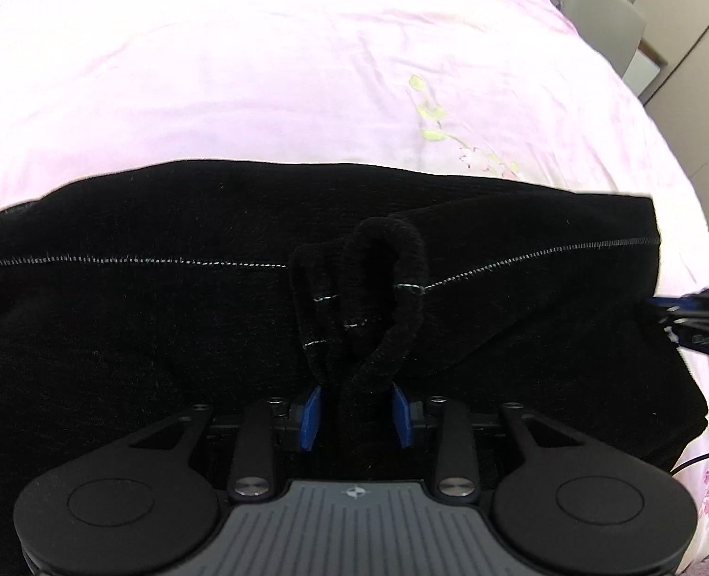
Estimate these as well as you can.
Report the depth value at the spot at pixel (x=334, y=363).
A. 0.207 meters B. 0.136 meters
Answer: B.
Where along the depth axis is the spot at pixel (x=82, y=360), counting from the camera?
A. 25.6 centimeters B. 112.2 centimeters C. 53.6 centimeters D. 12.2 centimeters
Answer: D.
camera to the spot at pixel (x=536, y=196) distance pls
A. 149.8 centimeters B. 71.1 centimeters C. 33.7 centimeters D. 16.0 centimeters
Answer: D.
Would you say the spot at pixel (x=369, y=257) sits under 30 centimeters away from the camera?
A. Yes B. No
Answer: A.
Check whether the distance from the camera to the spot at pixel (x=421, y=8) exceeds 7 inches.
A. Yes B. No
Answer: A.
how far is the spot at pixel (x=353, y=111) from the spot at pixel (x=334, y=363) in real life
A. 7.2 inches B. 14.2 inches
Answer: A.
